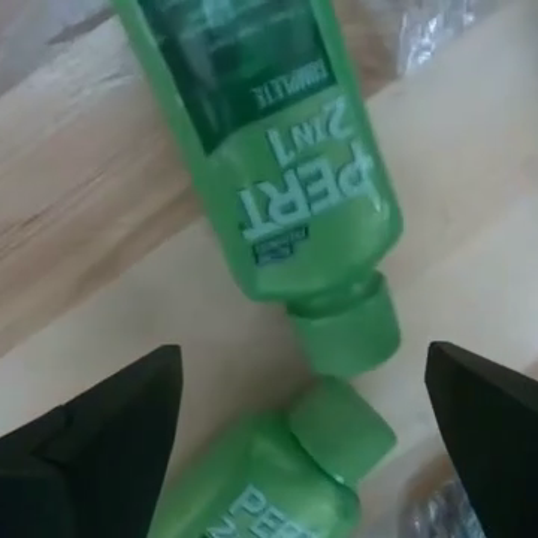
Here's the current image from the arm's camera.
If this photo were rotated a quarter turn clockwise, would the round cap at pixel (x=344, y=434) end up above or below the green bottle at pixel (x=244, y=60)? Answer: Below
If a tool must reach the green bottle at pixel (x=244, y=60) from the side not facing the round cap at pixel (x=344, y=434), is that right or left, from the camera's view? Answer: Left
